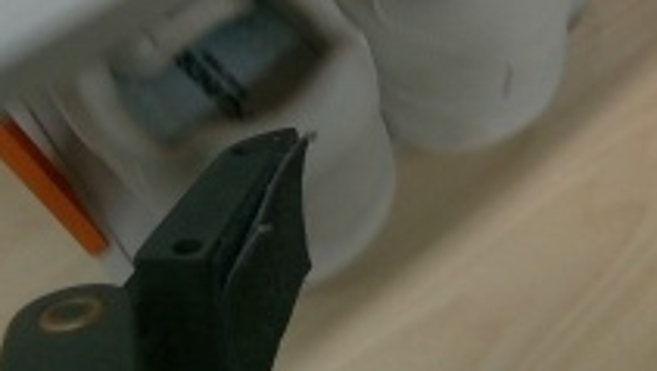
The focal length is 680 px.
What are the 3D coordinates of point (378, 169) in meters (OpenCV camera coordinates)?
(0.018, -0.006, 0.235)

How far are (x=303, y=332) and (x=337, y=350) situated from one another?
15mm

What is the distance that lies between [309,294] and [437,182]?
2.67 inches

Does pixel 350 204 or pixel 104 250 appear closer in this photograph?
pixel 350 204

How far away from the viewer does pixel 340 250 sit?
9.46 inches

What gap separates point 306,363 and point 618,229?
13.5cm

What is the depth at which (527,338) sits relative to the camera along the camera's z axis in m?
0.26

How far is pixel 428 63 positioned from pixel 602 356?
0.433 feet

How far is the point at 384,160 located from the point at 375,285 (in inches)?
2.21

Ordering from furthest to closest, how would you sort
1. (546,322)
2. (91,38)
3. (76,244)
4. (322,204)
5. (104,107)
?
(76,244) → (546,322) → (322,204) → (104,107) → (91,38)

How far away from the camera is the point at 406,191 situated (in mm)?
278

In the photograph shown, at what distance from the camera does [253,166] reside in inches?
3.60

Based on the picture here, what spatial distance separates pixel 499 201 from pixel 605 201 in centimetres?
4.5

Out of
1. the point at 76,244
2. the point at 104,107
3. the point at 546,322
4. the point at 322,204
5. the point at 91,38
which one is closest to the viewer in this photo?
the point at 91,38

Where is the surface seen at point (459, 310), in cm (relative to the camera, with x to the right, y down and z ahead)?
(5.1, 4.8, 26.2)

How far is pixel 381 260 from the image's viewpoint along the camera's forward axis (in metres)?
0.27

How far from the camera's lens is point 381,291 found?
0.27 m

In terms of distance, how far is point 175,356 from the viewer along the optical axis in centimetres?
7.6

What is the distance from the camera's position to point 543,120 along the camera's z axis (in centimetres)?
28.4

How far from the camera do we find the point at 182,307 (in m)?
0.07

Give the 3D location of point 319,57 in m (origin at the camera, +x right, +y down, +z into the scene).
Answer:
(-0.002, -0.039, 0.205)

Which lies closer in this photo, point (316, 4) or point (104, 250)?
point (316, 4)
